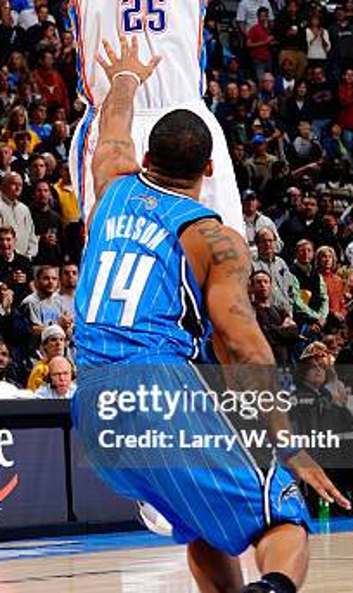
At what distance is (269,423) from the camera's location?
17.4 ft

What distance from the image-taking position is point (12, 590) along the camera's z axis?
9657 mm

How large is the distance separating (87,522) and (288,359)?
2.43m

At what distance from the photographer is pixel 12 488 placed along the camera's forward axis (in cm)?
1326

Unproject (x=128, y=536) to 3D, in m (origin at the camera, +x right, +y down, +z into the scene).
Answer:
(-0.35, 1.79, 13.69)

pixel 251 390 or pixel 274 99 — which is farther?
pixel 274 99

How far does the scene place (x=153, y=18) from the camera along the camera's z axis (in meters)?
7.61

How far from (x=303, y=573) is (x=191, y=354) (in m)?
0.73

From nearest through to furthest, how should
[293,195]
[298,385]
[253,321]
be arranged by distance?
1. [253,321]
2. [298,385]
3. [293,195]

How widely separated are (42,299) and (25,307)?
174mm

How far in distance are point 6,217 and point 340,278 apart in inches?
133

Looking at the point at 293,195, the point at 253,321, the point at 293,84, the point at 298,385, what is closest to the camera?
the point at 253,321

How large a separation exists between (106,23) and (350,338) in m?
9.09

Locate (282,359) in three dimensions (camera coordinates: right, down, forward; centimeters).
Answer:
(88, 52, 1502)

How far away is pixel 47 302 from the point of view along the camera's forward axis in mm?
14716

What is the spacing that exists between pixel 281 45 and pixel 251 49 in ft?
1.20

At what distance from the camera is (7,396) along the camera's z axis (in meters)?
13.3

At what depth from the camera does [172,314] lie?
17.7 feet

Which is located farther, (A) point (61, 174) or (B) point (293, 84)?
(B) point (293, 84)

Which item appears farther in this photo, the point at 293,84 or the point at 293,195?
the point at 293,84

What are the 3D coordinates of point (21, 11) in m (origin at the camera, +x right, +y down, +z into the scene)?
(-1.71, -3.15, 20.13)

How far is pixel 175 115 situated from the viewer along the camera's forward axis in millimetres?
5486

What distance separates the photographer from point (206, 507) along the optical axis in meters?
5.22
